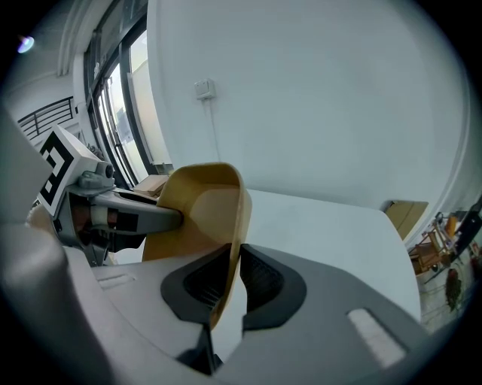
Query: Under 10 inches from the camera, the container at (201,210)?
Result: Yep.
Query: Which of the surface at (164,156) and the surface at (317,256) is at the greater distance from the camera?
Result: The surface at (164,156).
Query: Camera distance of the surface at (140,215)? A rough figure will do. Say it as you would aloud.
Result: Four inches.
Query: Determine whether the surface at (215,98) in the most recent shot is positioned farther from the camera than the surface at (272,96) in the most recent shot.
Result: Yep.
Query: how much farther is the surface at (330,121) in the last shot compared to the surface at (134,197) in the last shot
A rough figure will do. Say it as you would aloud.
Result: Eight inches.
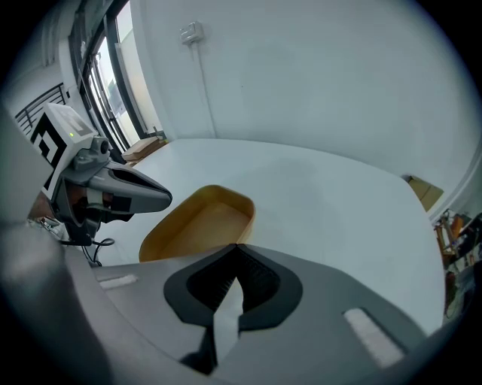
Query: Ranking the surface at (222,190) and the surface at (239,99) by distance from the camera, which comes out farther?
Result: The surface at (239,99).
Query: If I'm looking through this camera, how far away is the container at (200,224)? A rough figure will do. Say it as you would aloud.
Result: Seven inches.
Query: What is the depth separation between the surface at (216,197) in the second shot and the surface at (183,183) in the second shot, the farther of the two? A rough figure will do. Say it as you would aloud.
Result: Four inches.
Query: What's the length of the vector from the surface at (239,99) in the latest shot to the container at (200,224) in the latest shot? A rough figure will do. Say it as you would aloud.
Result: Eighteen inches.
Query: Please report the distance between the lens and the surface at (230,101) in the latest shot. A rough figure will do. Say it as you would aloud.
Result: Fifteen inches.
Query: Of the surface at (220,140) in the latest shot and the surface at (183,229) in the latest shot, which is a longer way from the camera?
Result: The surface at (220,140) in the latest shot.
